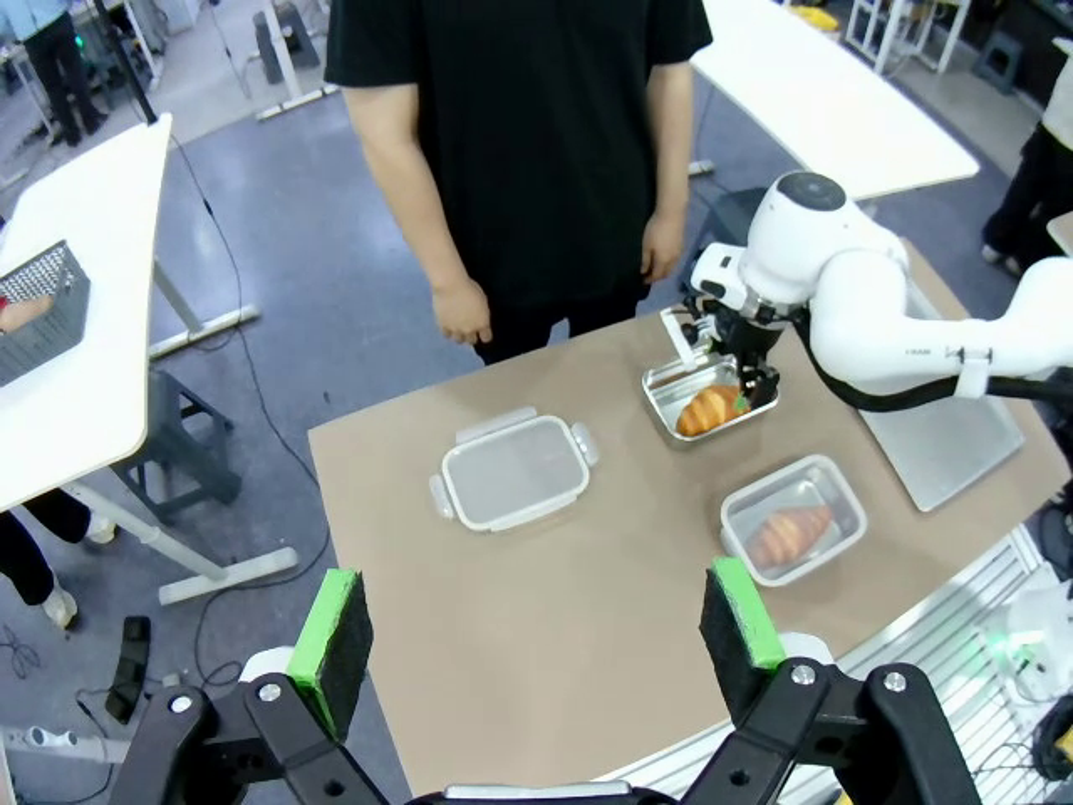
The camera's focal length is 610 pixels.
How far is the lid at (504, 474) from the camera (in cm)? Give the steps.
Actual span ≈ 19.5 cm
Opposite edges: (450, 494), (582, 446)
Span in pixels = √((582 - 450)² + (494 - 446)²) = 140 px
Distance from the camera = focal length × actual span / span in pixels = 610 × 19.5 / 140 = 85.0 cm
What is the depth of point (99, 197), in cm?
124.1
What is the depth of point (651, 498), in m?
0.815
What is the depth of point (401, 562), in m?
0.779
